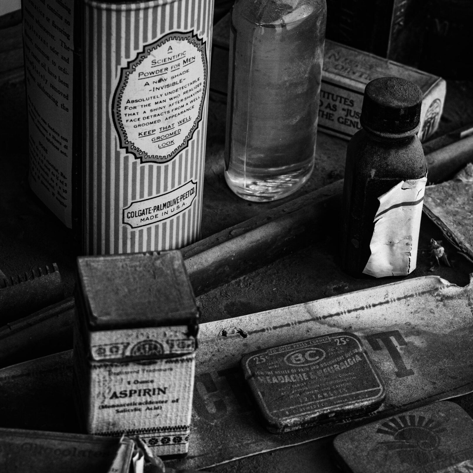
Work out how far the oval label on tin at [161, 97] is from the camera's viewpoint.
approx. 44.1 cm
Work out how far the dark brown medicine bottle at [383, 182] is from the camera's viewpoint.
approx. 47.4 cm
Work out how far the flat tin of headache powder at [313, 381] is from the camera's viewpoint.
approx. 44.8 cm
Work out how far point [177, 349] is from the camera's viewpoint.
approx. 39.5 cm
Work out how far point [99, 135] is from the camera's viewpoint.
approx. 44.7 cm
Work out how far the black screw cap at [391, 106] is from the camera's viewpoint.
approx. 45.8 cm
